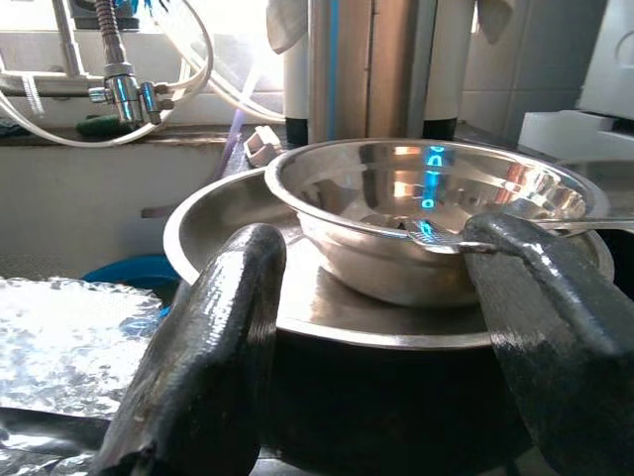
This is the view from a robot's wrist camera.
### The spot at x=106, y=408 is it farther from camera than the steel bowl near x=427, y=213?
no

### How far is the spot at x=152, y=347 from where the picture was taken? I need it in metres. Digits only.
0.061

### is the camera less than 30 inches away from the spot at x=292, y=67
yes

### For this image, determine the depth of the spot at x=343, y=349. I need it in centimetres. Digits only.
11.4

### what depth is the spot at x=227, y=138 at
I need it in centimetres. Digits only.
50.4

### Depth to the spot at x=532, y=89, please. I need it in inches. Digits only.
22.8

